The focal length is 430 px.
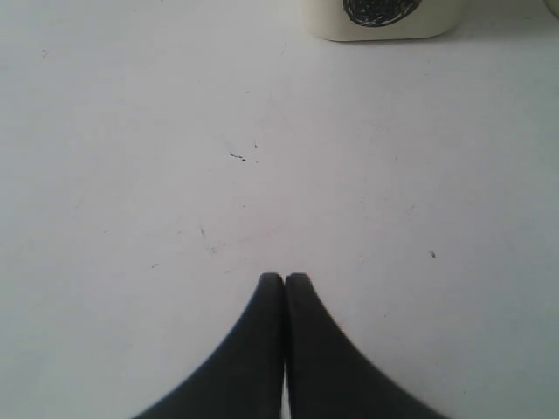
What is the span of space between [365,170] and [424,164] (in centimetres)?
4.1

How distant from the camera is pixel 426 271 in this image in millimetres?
238

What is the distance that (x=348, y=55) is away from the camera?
1.310 ft

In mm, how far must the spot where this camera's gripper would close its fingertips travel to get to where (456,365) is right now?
128

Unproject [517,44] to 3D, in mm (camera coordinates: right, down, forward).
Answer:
(217, -131, 393)

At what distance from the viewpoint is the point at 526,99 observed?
33.9cm

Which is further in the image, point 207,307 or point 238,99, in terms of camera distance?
point 238,99

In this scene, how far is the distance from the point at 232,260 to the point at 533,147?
0.22 m

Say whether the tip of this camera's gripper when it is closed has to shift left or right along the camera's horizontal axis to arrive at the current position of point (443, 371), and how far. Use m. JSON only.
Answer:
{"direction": "right", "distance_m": 0.075}

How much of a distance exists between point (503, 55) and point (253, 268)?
0.990ft

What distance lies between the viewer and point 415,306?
0.23 meters

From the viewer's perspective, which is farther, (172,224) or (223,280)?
(172,224)

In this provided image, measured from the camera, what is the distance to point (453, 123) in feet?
1.06

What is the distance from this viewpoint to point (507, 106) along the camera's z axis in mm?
334

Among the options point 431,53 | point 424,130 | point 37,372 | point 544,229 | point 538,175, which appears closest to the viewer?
point 37,372

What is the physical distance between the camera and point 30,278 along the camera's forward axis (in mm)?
252

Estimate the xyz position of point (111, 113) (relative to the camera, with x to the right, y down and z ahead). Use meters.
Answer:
(-0.139, -0.064, 0.360)

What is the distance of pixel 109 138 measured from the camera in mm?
337

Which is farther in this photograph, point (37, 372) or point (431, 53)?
point (431, 53)

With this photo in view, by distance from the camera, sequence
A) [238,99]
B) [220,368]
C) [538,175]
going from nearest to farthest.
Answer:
[220,368] → [538,175] → [238,99]

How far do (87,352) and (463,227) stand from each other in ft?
0.72

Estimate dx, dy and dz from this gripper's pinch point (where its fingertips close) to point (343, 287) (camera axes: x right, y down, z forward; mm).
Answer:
(34, 21, 114)

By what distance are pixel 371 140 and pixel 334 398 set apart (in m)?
0.27

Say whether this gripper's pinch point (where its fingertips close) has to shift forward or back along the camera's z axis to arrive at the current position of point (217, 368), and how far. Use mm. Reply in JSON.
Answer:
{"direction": "back", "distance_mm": 47}

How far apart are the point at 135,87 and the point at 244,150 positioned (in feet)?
0.45

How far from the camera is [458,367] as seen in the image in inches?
8.00

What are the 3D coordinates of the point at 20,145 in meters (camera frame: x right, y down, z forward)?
(-0.199, -0.035, 0.337)
